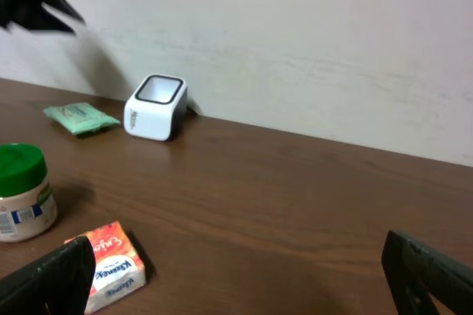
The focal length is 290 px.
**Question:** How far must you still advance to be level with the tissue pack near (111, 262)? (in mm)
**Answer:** That'd be 112 mm.

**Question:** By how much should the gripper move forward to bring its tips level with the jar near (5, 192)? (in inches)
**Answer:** 5.7 in from the fingertips.

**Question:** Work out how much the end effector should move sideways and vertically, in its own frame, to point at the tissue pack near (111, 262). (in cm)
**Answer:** Shift 10.7 cm left and 11.3 cm down.

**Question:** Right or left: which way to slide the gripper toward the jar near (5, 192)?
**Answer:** Left, no doubt.

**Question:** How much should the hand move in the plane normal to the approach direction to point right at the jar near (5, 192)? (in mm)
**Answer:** The gripper should go 208 mm left and 65 mm down.

